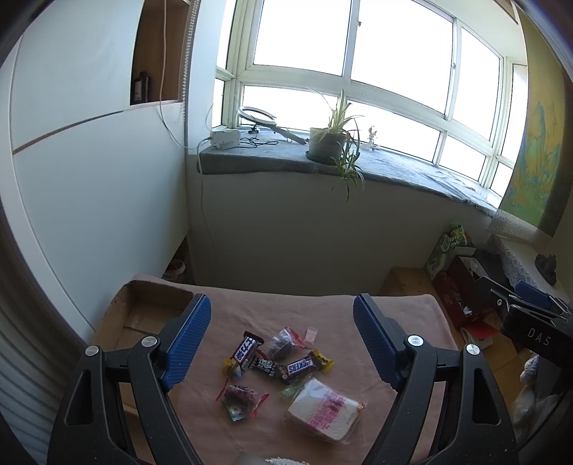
farther one between the surface at x=126, y=229 and the crumpled wrapper seen at x=237, y=397: The surface at x=126, y=229.
range to the surface at x=438, y=167: 55.1 inches.
true distance the dark bar seen at x=263, y=364 to the crumpled wrapper seen at x=237, y=397: 3.2 inches.
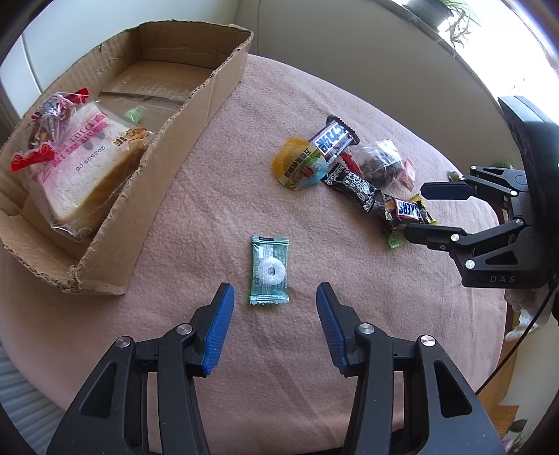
farther one between the pink cloth-covered tabletop seen at x=209, y=195 and the shallow brown cardboard box seen at x=195, y=105: The pink cloth-covered tabletop.
range to the surface at x=247, y=244: 5.7 inches.
true distance the shallow brown cardboard box seen at x=195, y=105 to the pink cloth-covered tabletop seen at x=209, y=195: 2.6 inches.
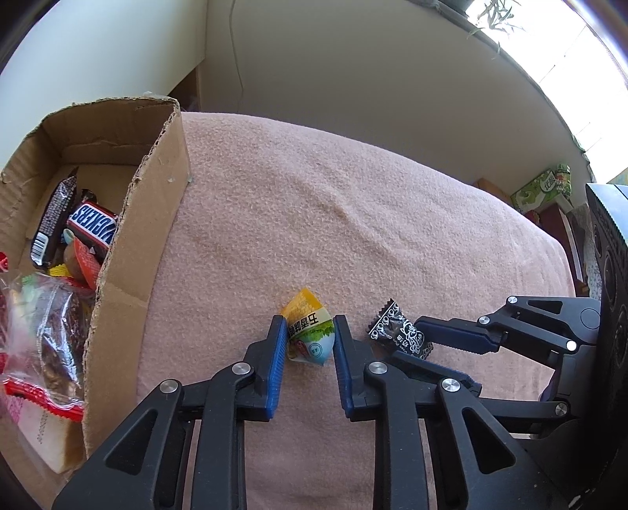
farther one between the cardboard box seen at x=157, y=220 and the pink cloth seen at x=353, y=196: The pink cloth.
range to the yellow sweet seen at x=308, y=334: 4.3 inches.
true distance the cardboard box seen at x=157, y=220 to the yellow sweet seen at x=308, y=334: 3.8 inches.
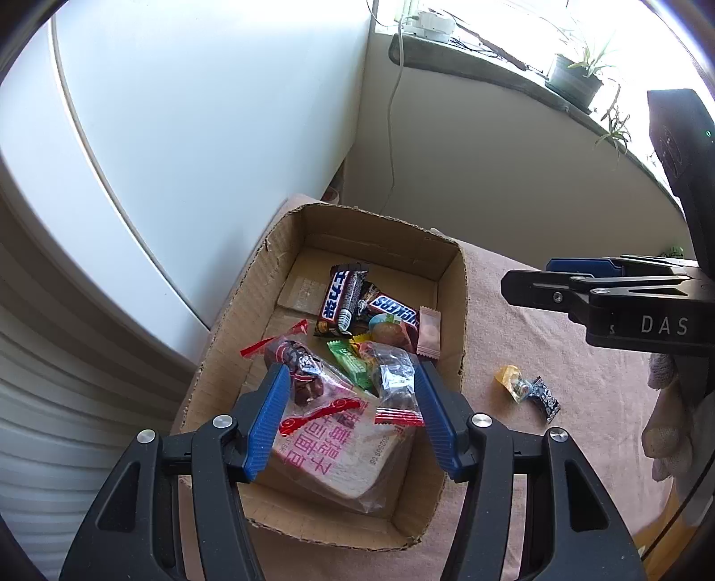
farther one between the bagged bread slice seen at x=340, y=456 and the dark chocolate bar seen at x=342, y=297: The dark chocolate bar.
range to the cardboard box seen at x=460, y=286: 8.8 inches.
true distance the yellow jelly cup seen at x=512, y=380 to the small black packet seen at x=543, y=398: 2.0 inches.
